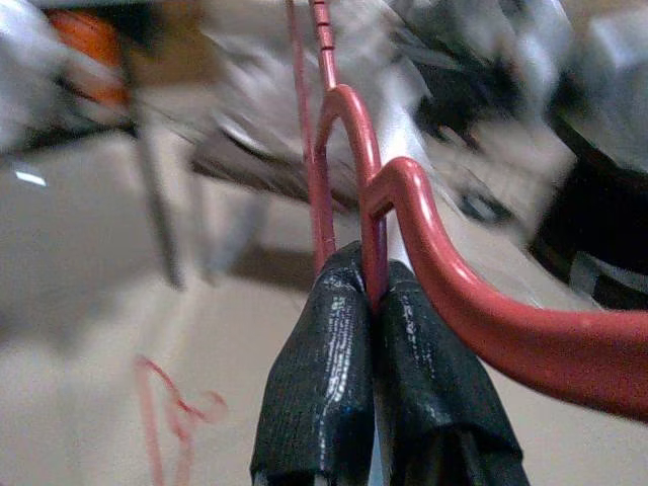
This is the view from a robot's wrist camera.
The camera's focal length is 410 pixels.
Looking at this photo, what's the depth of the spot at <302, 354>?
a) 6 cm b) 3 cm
a)

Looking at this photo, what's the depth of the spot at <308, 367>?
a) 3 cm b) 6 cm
b)

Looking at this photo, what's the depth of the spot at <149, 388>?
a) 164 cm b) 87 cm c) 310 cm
b)

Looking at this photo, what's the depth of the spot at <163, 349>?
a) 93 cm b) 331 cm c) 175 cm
a)

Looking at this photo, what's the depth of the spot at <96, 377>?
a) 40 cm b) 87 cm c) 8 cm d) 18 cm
b)

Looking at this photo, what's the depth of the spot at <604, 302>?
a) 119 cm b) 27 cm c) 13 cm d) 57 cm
a)

